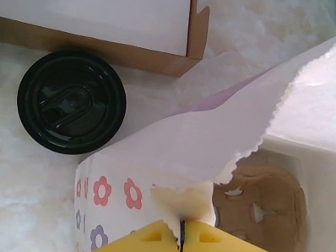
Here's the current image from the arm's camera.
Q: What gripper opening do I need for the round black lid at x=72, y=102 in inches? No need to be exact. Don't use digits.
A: four inches
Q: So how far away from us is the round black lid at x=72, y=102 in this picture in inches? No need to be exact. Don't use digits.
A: twelve inches
